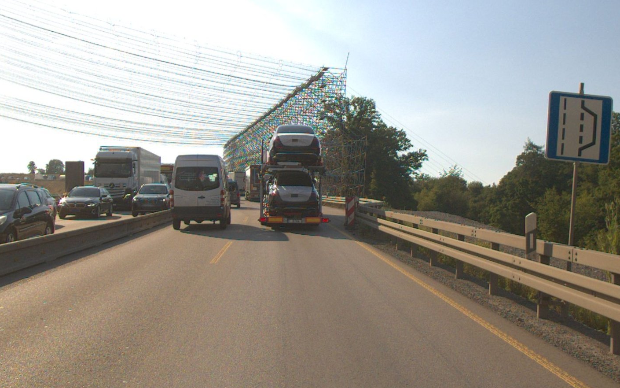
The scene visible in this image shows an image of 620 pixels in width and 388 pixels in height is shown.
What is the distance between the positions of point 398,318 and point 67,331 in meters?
3.79

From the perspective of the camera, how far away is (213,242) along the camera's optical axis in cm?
2015

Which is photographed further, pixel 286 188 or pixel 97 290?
pixel 286 188

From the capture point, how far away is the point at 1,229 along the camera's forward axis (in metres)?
14.8

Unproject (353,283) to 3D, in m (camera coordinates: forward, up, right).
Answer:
(11.71, -1.40, 0.71)

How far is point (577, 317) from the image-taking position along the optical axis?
966 cm

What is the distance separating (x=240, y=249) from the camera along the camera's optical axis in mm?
17844

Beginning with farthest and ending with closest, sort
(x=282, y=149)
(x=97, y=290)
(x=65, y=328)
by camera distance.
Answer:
(x=282, y=149) → (x=97, y=290) → (x=65, y=328)

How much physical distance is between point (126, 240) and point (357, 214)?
1056cm

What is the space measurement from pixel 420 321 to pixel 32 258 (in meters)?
8.46

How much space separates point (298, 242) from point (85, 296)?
10.9m

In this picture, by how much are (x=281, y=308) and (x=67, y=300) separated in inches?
119

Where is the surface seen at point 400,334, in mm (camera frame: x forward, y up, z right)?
(7561, -1419, 964)

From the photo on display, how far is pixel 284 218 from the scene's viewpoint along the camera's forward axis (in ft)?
83.2

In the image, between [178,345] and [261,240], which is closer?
[178,345]

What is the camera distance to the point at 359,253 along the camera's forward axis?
1720cm

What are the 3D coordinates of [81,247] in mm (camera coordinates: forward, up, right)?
(16904, -1212, -5417)

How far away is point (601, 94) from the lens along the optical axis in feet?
27.5

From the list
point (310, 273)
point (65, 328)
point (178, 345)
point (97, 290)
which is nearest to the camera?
point (178, 345)

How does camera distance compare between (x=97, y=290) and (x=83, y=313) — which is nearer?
(x=83, y=313)

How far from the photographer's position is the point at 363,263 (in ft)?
48.8

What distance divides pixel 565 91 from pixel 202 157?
17.6 metres

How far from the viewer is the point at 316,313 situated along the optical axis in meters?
8.80
